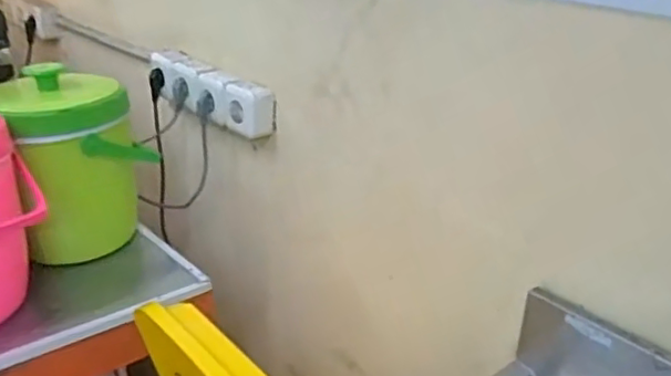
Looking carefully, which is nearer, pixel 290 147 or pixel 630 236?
pixel 630 236

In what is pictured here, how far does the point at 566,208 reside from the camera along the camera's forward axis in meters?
0.756

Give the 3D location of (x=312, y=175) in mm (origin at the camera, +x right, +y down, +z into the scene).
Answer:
(-36, -20, 1067)

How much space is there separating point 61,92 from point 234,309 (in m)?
0.561

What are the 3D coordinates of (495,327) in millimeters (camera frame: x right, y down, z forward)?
(206, 180, 860)

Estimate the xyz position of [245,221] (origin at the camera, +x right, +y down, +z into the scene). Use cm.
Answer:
(-16.5, 6.2, 122.7)

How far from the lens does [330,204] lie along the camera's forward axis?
3.451 ft

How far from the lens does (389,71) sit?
88.9 cm

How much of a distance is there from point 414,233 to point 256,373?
31.2 cm

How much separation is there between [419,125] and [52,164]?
502 mm

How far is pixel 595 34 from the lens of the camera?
674 mm

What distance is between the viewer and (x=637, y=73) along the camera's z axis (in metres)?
0.652

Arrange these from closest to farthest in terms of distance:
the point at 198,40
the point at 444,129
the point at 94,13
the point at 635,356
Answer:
the point at 635,356
the point at 444,129
the point at 198,40
the point at 94,13

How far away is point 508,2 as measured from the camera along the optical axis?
2.417ft

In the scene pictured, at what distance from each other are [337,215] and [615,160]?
0.459 metres

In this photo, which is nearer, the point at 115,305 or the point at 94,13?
the point at 115,305

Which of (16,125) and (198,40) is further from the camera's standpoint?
(198,40)

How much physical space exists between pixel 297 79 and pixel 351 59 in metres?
0.136

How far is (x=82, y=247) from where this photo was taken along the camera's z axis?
3.246 feet

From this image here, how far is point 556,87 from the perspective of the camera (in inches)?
28.56

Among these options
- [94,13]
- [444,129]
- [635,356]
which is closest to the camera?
[635,356]

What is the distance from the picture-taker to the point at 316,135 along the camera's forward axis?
102.9 centimetres

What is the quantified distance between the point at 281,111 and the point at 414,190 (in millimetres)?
289
